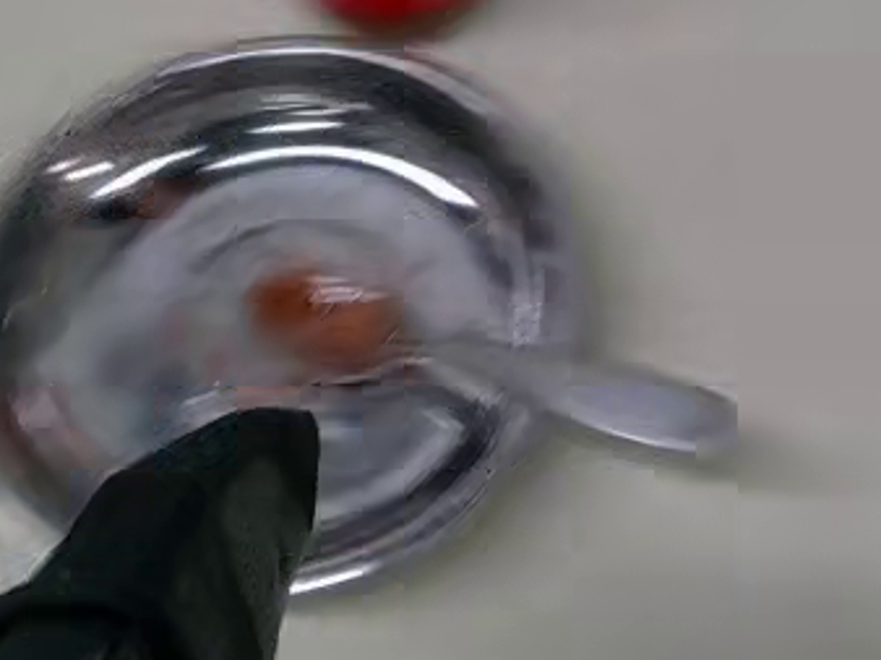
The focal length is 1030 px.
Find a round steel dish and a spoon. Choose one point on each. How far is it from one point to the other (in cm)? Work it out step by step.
Round steel dish: at (254, 155), depth ≈ 26.4 cm
Spoon: at (347, 330), depth ≈ 24.7 cm
Offset across the image ≈ 5.3 cm
Depth offset = 26.4 - 24.7 = 1.7 cm
Total distance = √(offset across the image² + depth offset²) = √(5.3² + 1.7²) = 5.6 cm
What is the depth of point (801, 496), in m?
0.223
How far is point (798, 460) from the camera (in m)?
0.229
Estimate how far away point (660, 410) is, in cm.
22.6
